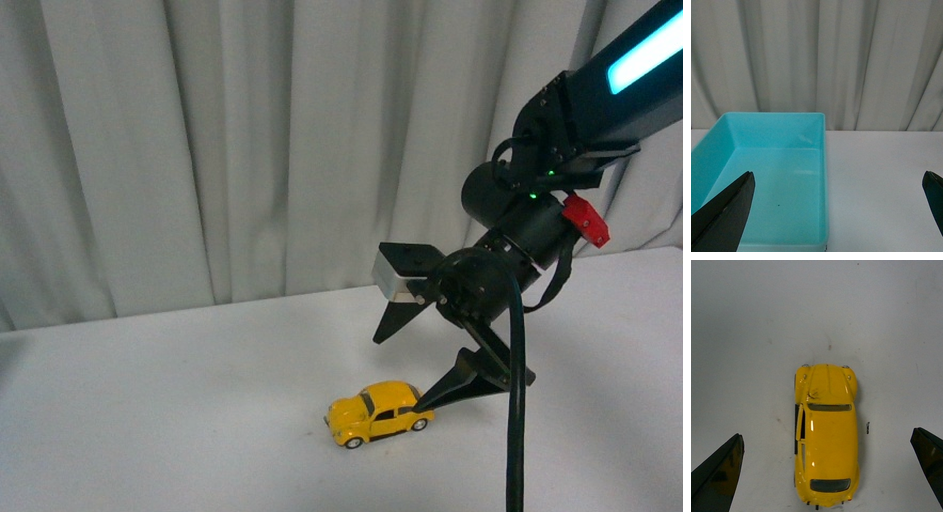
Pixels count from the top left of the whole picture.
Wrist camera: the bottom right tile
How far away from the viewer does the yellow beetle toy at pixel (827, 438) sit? The yellow beetle toy at pixel (827, 438) sits about 133 mm away.
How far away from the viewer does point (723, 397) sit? Point (723, 397) sits about 160 mm away.
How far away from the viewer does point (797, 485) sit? Point (797, 485) sits about 140 mm away.
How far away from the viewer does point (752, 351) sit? Point (752, 351) sits about 172 mm away.
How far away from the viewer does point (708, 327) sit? Point (708, 327) sits about 172 mm away.
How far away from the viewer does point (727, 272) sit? Point (727, 272) sits about 187 mm away.
